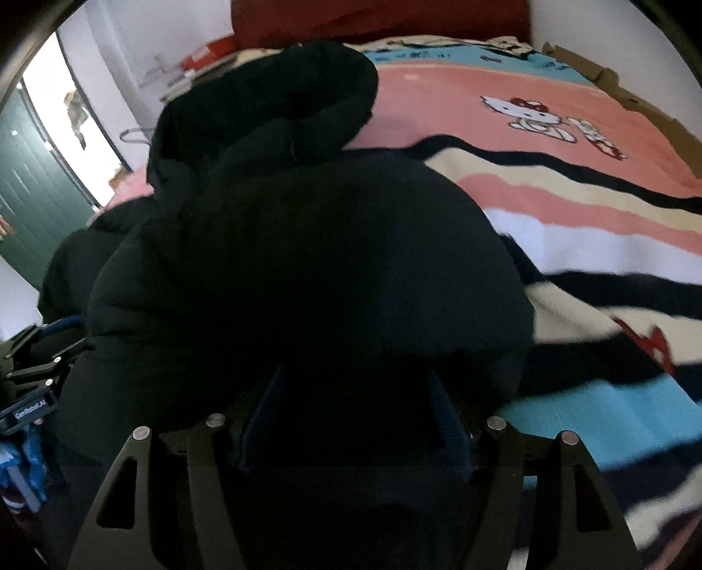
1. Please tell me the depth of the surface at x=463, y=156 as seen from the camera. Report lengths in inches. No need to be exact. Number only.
9
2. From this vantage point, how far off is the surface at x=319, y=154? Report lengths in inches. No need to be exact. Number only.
10
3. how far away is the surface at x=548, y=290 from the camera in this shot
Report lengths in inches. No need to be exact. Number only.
5
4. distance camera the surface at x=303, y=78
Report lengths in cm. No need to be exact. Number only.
26
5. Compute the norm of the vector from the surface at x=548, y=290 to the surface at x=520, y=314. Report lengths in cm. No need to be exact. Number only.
6
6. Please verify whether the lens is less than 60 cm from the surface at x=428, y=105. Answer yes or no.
yes
